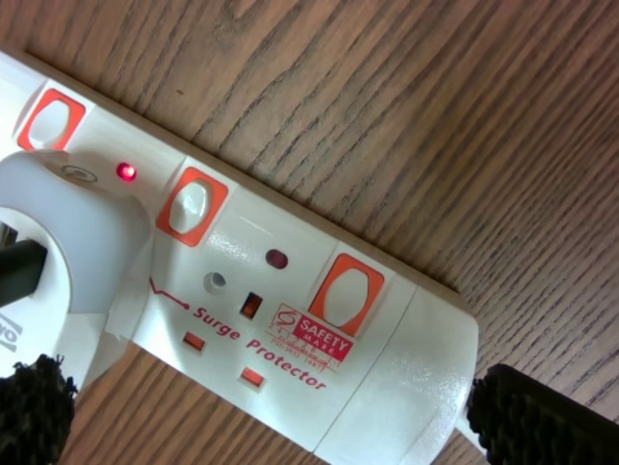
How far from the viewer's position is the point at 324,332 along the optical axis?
12.6cm

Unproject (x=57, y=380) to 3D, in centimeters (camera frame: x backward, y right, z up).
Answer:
(-8.5, -5.3, -3.1)

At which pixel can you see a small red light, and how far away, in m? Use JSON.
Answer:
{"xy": [125, 171], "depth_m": 0.127}

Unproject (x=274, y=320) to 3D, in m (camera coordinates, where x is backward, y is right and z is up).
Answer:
(-0.127, -0.011, -0.027)

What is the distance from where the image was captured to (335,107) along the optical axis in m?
0.137

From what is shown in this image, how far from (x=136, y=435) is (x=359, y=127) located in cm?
16.0

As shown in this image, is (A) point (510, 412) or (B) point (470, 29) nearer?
(A) point (510, 412)

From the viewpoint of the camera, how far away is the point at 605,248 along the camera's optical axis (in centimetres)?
13.4

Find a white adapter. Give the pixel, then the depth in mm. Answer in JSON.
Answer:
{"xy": [105, 239], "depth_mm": 102}

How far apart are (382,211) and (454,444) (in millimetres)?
90

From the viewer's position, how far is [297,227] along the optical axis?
12.6 cm

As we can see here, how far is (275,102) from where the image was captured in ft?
0.458

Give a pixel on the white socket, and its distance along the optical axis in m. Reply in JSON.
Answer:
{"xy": [259, 297], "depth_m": 0.127}

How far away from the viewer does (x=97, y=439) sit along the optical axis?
0.183 m

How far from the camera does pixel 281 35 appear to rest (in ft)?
0.443

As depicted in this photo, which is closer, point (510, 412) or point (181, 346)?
point (510, 412)

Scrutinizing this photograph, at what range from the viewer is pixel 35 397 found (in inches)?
3.03

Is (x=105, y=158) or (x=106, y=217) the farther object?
(x=105, y=158)

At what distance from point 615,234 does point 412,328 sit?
0.070 metres
